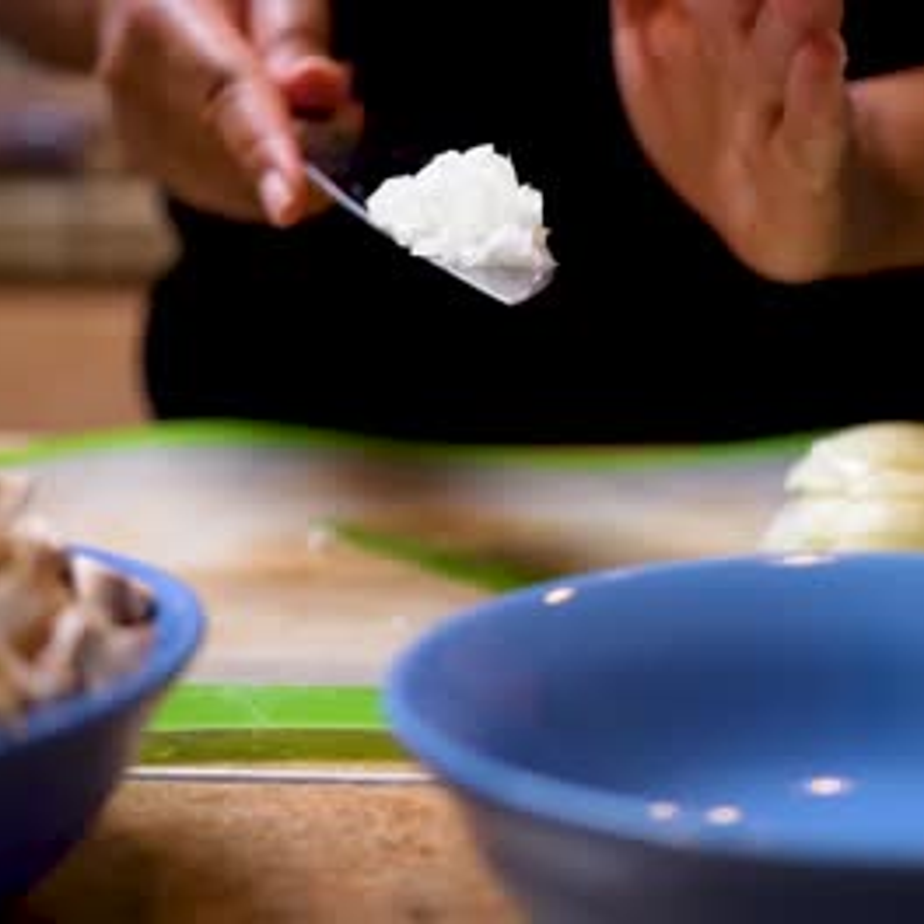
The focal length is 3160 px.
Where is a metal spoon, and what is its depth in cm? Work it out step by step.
Pixel: (355, 201)
Edge pixels: (299, 138), (526, 299)
Size in pixels = sqrt((526 - 299)^2 + (299 - 138)^2) = 278 px
Real size ≈ 8.5 cm
Depth = focal length * real size / size in pixels = 3160 * 8.5 / 278 = 96.6 cm
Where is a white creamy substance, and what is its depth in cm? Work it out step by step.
Pixel: (467, 211)
Edge pixels: (372, 194), (547, 232)
Size in pixels = sqrt((547 - 372)^2 + (232 - 194)^2) = 179 px
Real size ≈ 4.8 cm
Depth = focal length * real size / size in pixels = 3160 * 4.8 / 179 = 84.7 cm
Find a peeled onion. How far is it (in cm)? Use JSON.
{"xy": [897, 495], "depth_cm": 92.4}
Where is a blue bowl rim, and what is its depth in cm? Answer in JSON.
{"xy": [820, 852], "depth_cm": 60.6}
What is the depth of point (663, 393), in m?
1.12
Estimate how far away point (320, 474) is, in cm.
104.9
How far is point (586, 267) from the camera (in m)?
1.11
